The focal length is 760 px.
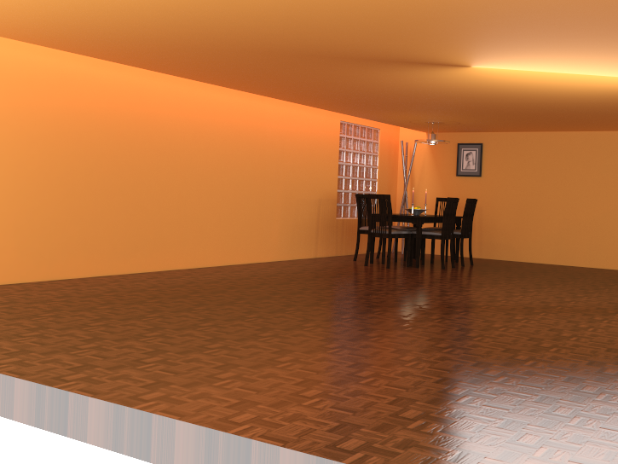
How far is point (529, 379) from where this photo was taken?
3.27 meters

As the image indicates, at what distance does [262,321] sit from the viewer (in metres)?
4.50

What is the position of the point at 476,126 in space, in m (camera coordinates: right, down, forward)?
(2.11, -1.33, 9.48)

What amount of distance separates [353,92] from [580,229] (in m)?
4.20

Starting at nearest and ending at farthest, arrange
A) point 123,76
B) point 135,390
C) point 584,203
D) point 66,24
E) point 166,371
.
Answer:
point 135,390, point 166,371, point 66,24, point 123,76, point 584,203

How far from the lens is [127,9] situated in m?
4.07

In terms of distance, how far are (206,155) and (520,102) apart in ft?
10.0

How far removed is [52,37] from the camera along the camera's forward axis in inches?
194

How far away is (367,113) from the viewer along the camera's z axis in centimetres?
859

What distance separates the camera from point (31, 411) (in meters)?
2.92

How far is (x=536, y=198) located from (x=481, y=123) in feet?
4.82

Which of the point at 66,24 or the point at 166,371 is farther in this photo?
the point at 66,24

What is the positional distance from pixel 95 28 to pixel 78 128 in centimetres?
166

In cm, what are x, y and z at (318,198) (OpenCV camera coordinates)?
(11, -41, 917)

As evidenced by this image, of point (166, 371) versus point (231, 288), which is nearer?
point (166, 371)

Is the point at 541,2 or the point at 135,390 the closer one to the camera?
the point at 135,390

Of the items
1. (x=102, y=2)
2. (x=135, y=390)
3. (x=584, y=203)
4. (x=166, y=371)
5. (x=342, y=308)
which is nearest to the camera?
(x=135, y=390)

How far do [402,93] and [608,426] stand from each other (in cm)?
460

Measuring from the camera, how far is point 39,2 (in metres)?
4.01

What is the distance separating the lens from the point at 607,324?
193 inches

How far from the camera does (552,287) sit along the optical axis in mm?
6948

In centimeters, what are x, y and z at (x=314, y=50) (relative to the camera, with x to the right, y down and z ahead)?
(4, -120, 497)

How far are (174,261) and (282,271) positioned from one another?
1047mm
